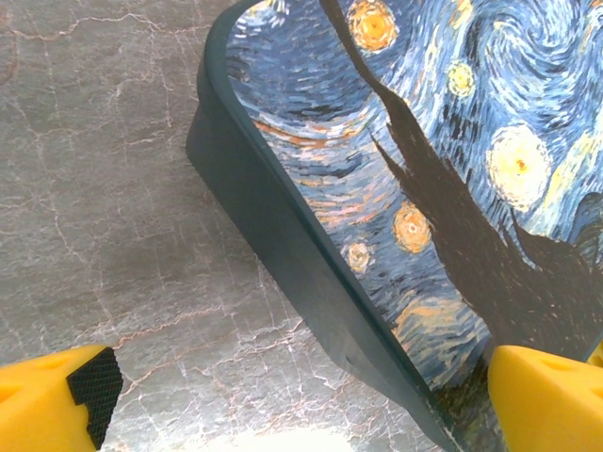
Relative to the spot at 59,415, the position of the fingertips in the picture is higher.
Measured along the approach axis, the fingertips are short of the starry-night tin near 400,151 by 1.6 cm.
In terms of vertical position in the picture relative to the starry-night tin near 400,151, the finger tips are further down.
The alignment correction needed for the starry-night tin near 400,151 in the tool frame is 2.2 cm right and 5.1 cm up.
